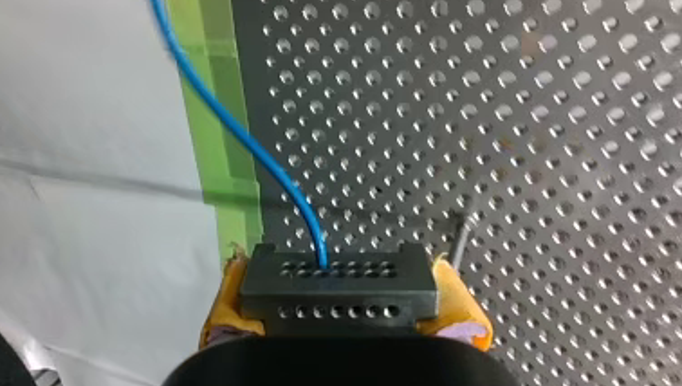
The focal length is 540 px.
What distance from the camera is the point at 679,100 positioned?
0.298 metres

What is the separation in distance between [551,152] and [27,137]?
42.4cm

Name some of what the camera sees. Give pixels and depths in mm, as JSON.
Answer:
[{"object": "black rectangular connector", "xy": [341, 280], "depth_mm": 113}]

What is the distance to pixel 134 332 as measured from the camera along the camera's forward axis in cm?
54.6

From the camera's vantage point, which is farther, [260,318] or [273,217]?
[273,217]

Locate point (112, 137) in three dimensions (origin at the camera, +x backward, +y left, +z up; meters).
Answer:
(-0.437, 0.184, 0.044)

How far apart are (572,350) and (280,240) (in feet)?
0.736

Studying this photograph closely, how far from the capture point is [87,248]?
1.670 ft

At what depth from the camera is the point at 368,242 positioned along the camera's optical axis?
15.59 inches

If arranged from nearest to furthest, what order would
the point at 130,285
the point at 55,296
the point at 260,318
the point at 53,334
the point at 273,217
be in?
the point at 260,318
the point at 273,217
the point at 130,285
the point at 55,296
the point at 53,334

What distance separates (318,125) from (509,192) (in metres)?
0.132

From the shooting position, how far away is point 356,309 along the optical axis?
0.365 ft

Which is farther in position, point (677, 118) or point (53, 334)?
point (53, 334)

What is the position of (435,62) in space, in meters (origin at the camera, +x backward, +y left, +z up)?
(-0.328, -0.057, 0.078)

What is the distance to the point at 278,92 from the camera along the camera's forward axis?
0.370 m

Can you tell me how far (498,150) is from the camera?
339mm

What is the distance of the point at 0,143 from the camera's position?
1.594 feet

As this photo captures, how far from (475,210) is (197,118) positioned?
0.209 metres
